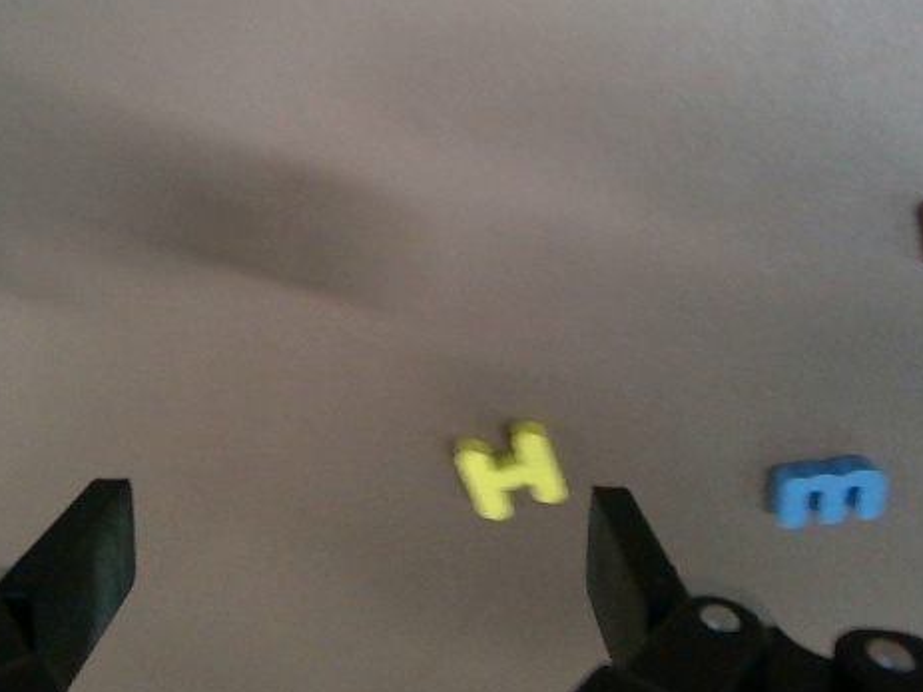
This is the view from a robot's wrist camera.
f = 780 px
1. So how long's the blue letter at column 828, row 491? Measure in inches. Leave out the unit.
1.6
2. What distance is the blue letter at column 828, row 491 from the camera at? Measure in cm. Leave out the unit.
27.1
